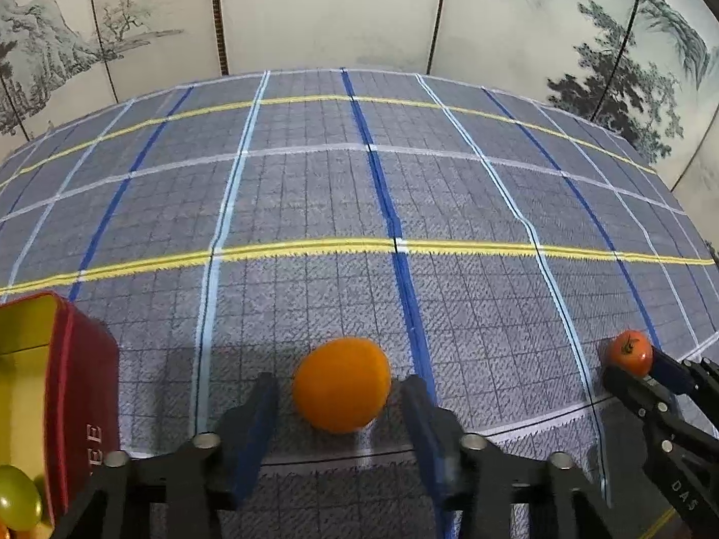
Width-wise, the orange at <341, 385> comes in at 37 mm.
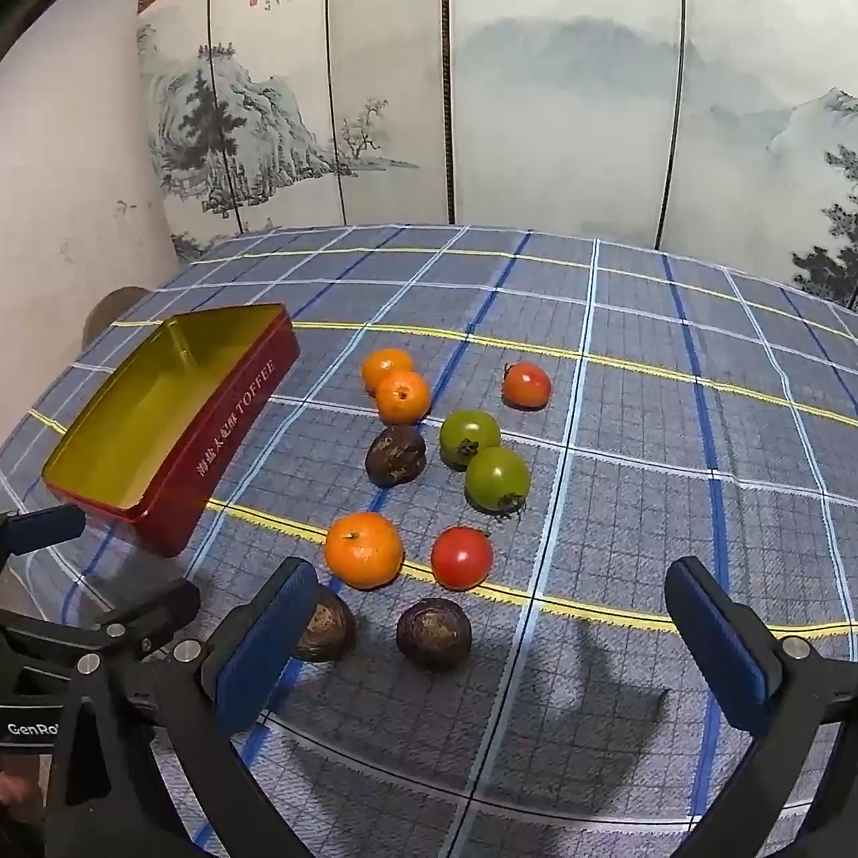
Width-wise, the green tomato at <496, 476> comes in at 35 mm.
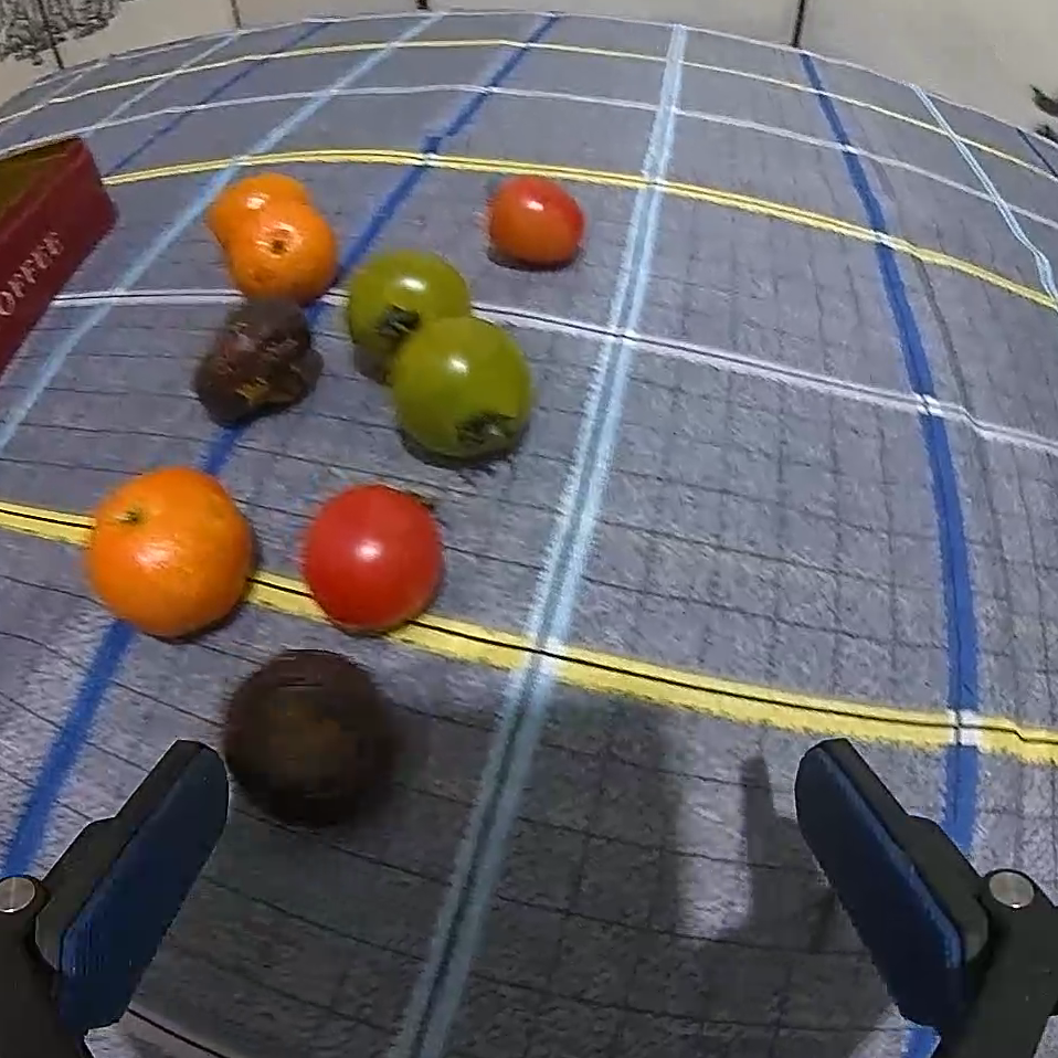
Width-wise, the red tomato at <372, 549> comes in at 30 mm.
